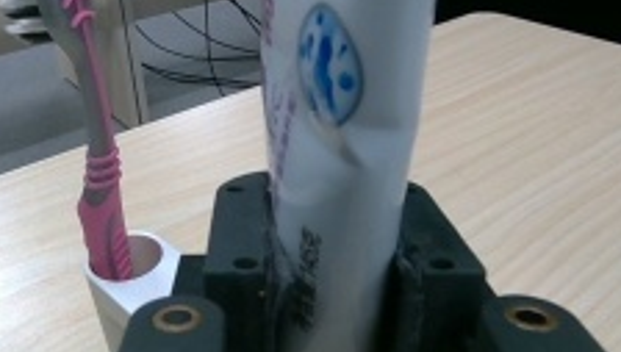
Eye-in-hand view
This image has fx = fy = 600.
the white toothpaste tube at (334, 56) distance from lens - 6.4 cm.
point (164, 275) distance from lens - 15.0 cm.
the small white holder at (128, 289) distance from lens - 14.6 cm.
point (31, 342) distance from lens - 25.4 cm.
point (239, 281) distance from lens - 7.5 cm.
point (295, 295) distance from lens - 8.0 cm.
